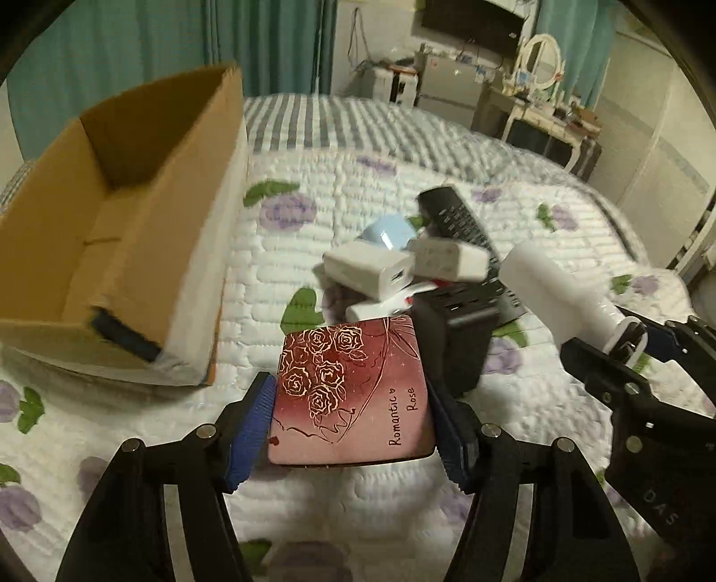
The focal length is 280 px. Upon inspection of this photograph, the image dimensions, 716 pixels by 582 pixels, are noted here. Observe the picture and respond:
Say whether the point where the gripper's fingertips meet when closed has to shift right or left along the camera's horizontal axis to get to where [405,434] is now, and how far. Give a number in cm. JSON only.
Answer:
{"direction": "right", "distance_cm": 2.1}

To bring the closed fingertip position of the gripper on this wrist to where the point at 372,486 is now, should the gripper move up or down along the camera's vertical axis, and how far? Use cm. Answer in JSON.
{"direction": "down", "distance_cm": 6.4}

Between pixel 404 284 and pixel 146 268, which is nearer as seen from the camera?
pixel 146 268

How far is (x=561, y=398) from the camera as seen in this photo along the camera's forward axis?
156 mm

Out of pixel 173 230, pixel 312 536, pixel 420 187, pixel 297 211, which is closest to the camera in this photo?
pixel 173 230

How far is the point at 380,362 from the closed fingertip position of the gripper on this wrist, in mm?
28

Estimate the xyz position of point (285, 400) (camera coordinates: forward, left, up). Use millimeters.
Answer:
(103, 24, -38)

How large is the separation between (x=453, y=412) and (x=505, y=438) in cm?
2.1

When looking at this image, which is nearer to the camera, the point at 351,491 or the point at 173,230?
the point at 173,230

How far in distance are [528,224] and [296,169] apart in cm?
25.8

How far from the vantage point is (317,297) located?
0.635 feet

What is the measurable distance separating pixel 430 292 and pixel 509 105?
1.914m

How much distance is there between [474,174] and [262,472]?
14.61 inches

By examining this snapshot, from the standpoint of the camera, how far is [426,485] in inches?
5.08

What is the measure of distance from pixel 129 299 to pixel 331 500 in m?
0.135

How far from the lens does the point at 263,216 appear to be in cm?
21.2

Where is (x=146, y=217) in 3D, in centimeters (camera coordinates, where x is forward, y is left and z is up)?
(7.2, 6.8, 3.0)

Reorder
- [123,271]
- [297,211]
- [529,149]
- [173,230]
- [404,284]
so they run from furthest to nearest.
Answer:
[529,149] > [297,211] > [404,284] > [173,230] > [123,271]

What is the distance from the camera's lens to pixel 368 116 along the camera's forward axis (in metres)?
0.309

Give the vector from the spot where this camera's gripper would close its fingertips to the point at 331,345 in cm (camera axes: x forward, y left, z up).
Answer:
(-1.2, 0.6, 1.8)

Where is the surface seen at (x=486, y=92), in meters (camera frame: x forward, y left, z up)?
(1.322, -0.999, 1.526)

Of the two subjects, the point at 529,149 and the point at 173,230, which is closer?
the point at 173,230

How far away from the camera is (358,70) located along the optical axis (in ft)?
4.528

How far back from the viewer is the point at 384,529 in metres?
0.117

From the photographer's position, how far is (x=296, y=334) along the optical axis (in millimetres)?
127

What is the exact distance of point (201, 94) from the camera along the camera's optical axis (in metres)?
0.150

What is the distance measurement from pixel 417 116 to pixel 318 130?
176 millimetres
